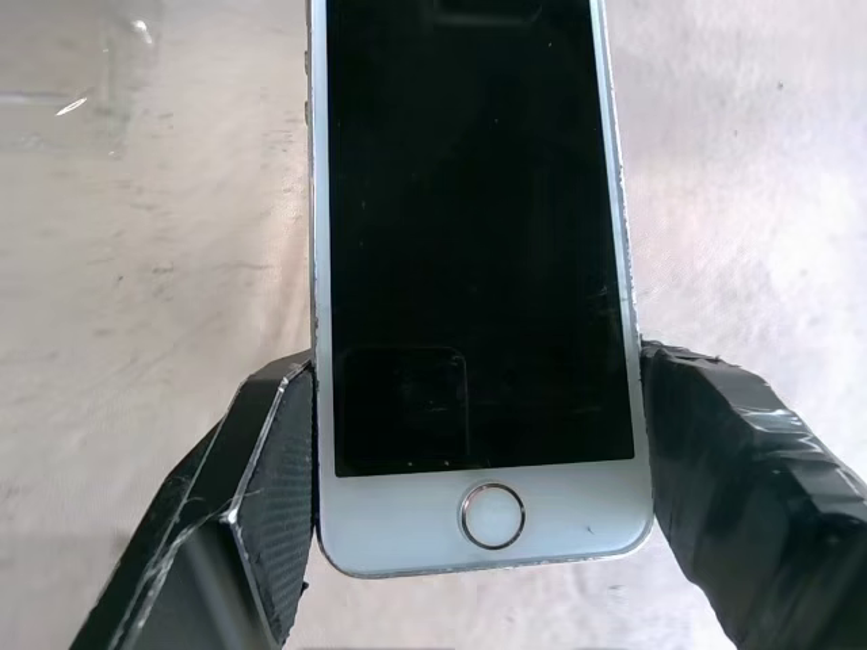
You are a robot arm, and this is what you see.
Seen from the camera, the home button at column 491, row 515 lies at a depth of 8.5 cm.
